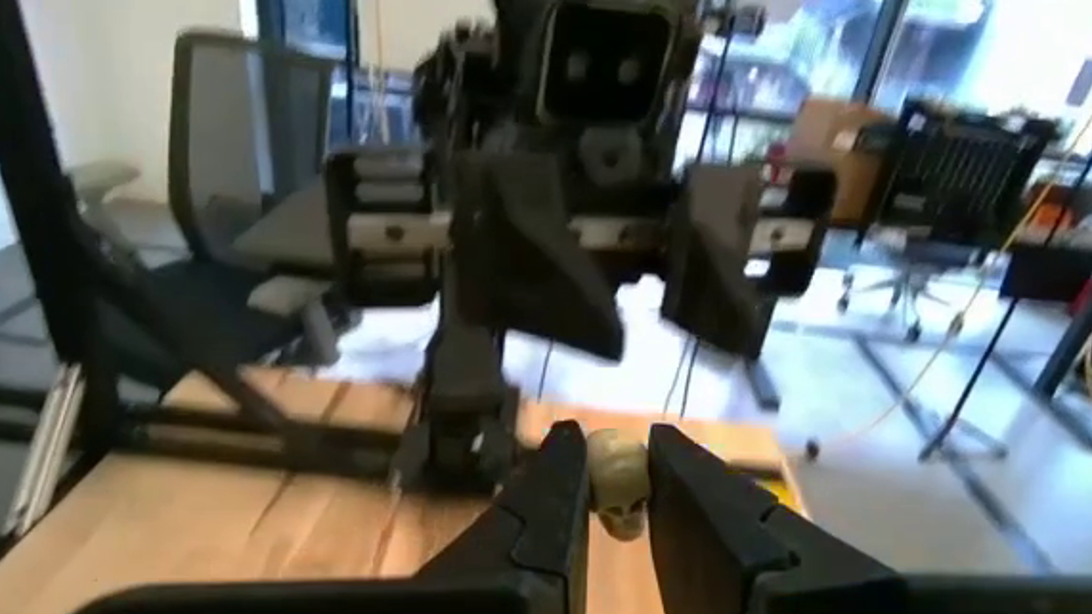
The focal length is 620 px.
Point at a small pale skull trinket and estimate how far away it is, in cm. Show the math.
Pixel: (612, 471)
Edge pixels: (616, 430), (622, 541)
Apparent size = √((622 − 616)² + (541 − 430)²) = 111 px
True size ≈ 2.0 cm
Distance from the camera = focal length × true size ÷ apparent size = 620 × 2.0 ÷ 111 = 11.2 cm
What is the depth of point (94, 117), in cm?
302.3
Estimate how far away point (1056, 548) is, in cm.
196.5
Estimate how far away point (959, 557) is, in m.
1.87
